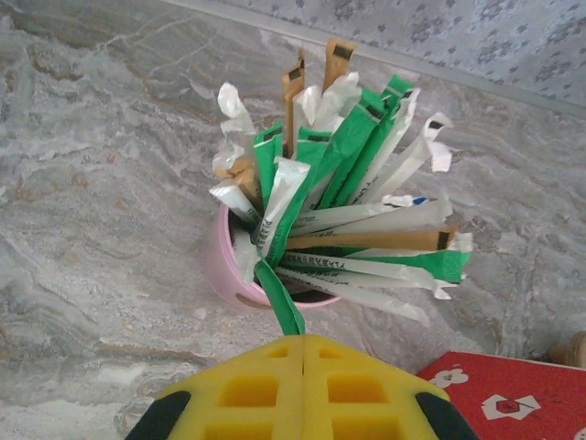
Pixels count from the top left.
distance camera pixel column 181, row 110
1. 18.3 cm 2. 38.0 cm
2.
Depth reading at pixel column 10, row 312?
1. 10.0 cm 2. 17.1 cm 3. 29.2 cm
3.
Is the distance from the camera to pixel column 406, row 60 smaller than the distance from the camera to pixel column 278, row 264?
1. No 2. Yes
1.
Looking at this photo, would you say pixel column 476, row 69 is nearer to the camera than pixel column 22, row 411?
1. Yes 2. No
2.
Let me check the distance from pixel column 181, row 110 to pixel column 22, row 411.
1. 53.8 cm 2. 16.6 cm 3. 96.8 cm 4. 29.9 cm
4.
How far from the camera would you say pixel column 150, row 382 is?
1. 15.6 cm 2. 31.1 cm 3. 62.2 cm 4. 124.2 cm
2.
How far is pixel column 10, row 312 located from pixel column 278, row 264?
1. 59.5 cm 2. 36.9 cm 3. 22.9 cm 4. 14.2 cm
3.
